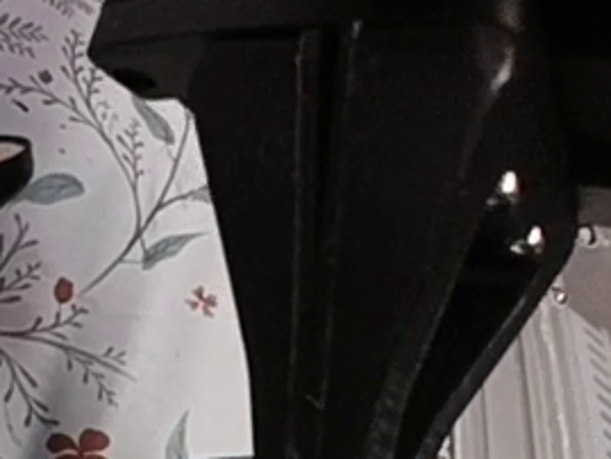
Looking at this photo, what's the depth of the spot at (400, 453)?
[A] 21.5 cm
[B] 11.4 cm
=> [B] 11.4 cm
The spot at (239, 305) is how far from the camera?
[A] 17.9 cm
[B] 10.6 cm
[C] 6.2 cm
=> [B] 10.6 cm
What's the distance to the spot at (237, 223) from the camera position?
[A] 1.9 cm
[B] 6.0 cm
[C] 3.4 cm
[D] 10.6 cm
=> [D] 10.6 cm
What depth would a depth sensor at the camera report for the spot at (291, 312)?
[A] 4.8 cm
[B] 2.3 cm
[C] 10.1 cm
[D] 21.4 cm
=> [C] 10.1 cm
